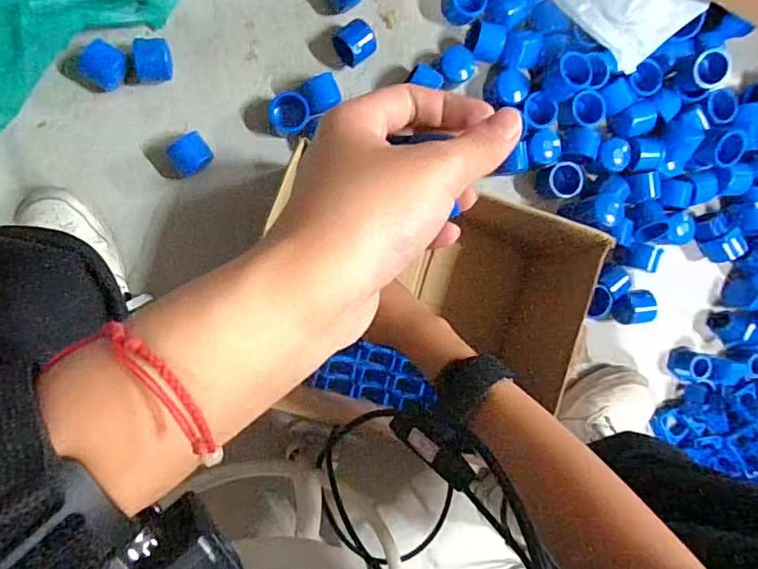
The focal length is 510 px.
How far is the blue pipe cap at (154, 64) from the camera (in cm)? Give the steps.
Opposite edges: (152, 37), (152, 84)
Actual span ≈ 4.5 cm
Span in the image = 84 − 37 = 47 px
Depth = focal length × actual span / span in the image = 510 × 4.5 / 47 = 48.8 cm
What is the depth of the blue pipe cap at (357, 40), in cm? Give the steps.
Opposite edges: (335, 52), (374, 31)
Actual span ≈ 4.5 cm
Span in the image = √((374 − 335)² + (52 − 31)²) = 44 px
Depth = focal length × actual span / span in the image = 510 × 4.5 / 44 = 52.2 cm
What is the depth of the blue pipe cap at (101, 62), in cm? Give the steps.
Opposite edges: (101, 40), (101, 92)
Actual span ≈ 4.9 cm
Span in the image = 92 − 40 = 52 px
Depth = focal length × actual span / span in the image = 510 × 4.9 / 52 = 48.1 cm
